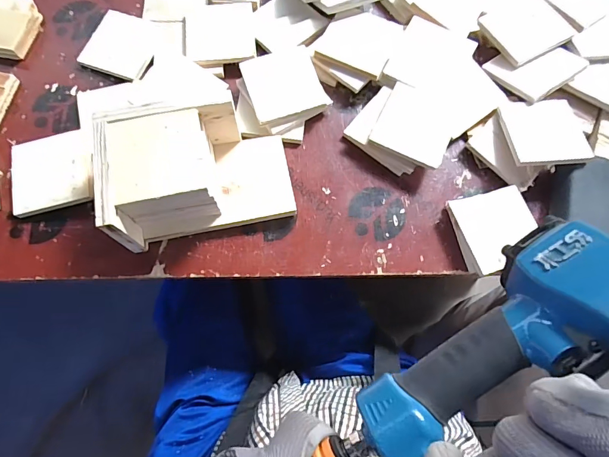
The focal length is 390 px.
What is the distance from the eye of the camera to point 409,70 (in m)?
0.496

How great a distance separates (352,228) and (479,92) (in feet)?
0.807

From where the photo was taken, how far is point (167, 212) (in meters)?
0.411

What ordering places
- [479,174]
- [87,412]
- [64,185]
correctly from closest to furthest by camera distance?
[64,185]
[479,174]
[87,412]

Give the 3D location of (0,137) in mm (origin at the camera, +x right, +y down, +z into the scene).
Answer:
(-378, -113, 480)

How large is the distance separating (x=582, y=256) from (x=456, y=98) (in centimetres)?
34.5

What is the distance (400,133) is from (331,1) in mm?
202

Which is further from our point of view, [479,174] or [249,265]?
[479,174]

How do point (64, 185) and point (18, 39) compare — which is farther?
point (18, 39)

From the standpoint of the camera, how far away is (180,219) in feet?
1.388

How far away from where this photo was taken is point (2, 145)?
0.482m

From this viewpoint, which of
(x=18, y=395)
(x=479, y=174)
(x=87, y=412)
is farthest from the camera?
(x=18, y=395)

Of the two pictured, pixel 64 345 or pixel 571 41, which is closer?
pixel 571 41

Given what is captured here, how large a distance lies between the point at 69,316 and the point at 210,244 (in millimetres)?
927

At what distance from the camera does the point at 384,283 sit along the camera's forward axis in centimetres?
97.5

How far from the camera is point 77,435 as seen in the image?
3.032ft

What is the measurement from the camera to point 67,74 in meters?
0.508

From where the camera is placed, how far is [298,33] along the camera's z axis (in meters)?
0.511

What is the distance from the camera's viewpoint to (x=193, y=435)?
0.466 meters

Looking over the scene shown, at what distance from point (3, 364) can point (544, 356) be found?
1309mm

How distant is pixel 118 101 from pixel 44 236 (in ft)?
0.597

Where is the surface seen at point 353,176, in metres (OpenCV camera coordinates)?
(0.061, -0.064, 0.482)

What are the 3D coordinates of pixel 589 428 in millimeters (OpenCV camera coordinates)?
(96, 67, 130)
